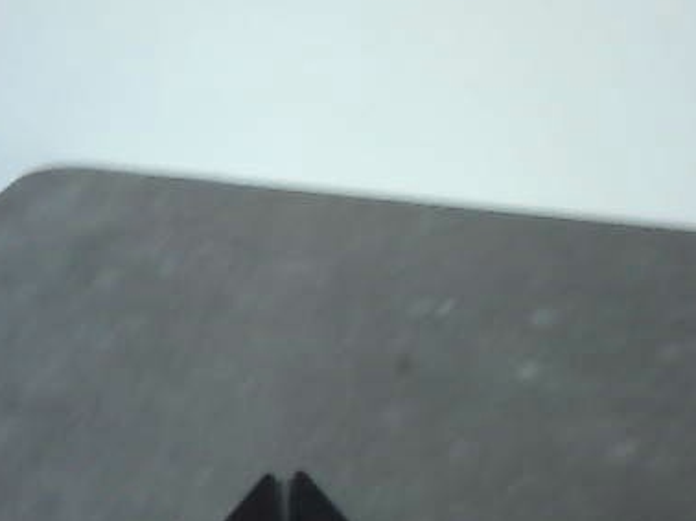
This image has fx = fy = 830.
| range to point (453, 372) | 21 inches. |
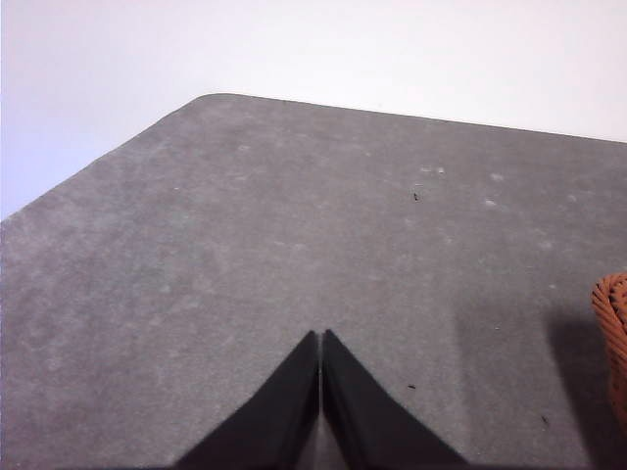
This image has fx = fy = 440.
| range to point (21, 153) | 34 inches. |
